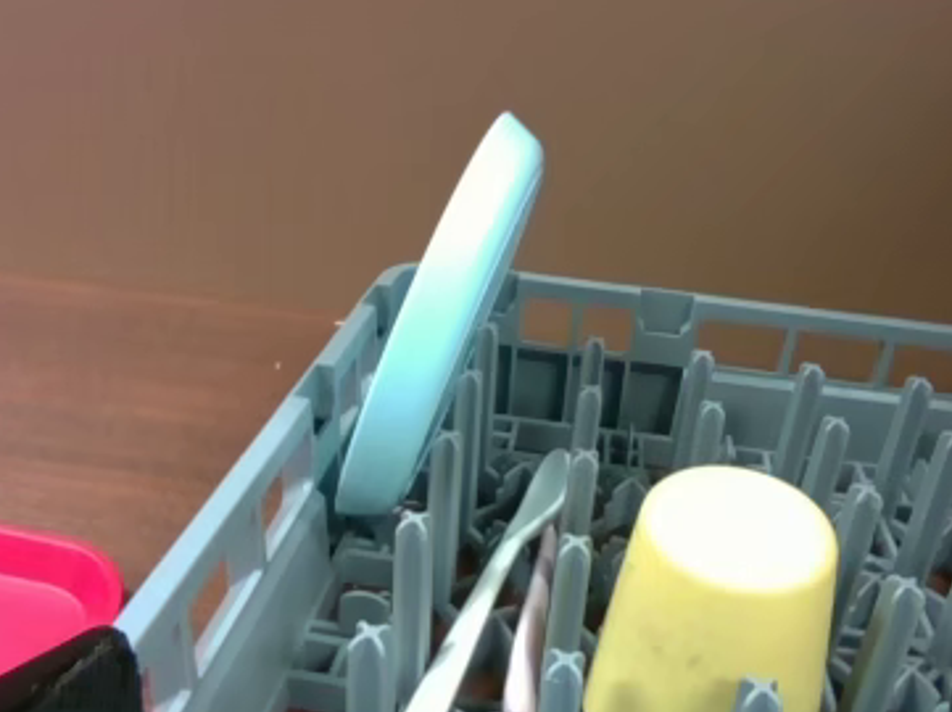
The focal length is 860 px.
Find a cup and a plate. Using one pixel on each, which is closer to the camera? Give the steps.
Cup: pixel (718, 621), depth ≈ 22.8 cm
Plate: pixel (478, 233), depth ≈ 28.5 cm
Compare the depths: 22.8 < 28.5
Closer: cup
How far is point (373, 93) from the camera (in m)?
0.566
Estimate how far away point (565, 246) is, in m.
0.596
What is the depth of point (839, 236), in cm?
57.3
